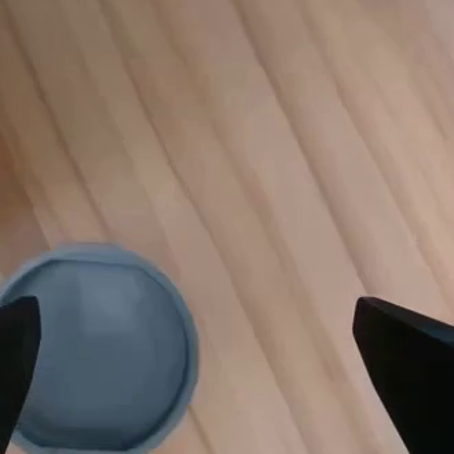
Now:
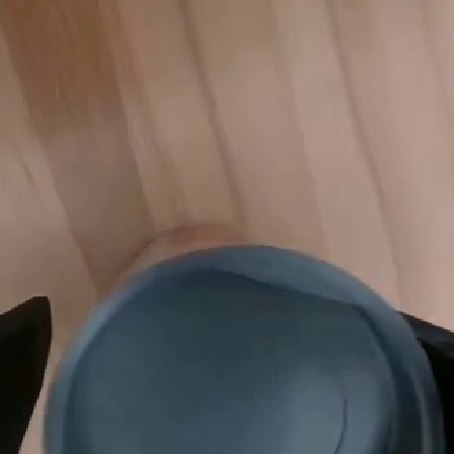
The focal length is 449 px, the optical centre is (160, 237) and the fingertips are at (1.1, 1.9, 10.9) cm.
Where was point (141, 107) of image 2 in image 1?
[45, 202]
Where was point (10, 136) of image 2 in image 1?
out of view
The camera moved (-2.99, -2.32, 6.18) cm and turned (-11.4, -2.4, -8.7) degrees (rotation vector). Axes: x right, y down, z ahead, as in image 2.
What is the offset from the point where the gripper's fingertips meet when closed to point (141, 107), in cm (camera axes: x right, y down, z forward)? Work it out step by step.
Match in image 1: (45, 202)
Lens distortion: small
Corrected for the turn = (45, 202) rotated by (11.4, 2.4, 8.7) degrees = (74, 94)
Disparity in x = 74 - 141 = -67 px
Pixels from centre = 74 - 160 = -86 px
Depth = (focal length × move right - pixels from centre × move ahead) / disparity = (449 × (-2.99) - (-86) × 6.18) / (-67) = (-1342.51 - (-531.48)) / (-67) = -811.03 / (-67) = 12.1 cm
Right of the camera = (x - centre x) × depth / focal length = (141 - 160) × 12.1 / 449 = -0.5 cm
Down from the camera = (y - centre y) × depth / focal length = (107 - 237) × 12.1 / 449 = -3.5 cm
From the fingertips = (right, down, depth) - fingertips = (-0.5, -3.5, 12.1) - (1.1, 1.9, 10.9) = (-1.6, -5.4, 1.2) cm
Between the fingers? no
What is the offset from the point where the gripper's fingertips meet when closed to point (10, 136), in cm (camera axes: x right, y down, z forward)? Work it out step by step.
Match in image 1: out of view, so can't triangulate
Depth by eye ≈ 12.0 cm
Right of the camera = (x - centre x) × depth / focal length = (10 - 160) × 12.0 / 449 = -4.0 cm
Down from the camera = (y - centre y) × depth / focal length = (136 - 237) × 12.0 / 449 = -2.7 cm
From the fingertips = (right, down, depth) - fingertips = (-4.0, -2.7, 12.0) - (1.1, 1.9, 10.9) = (-5.1, -4.6, 1.1) cm
Between the fingers? no
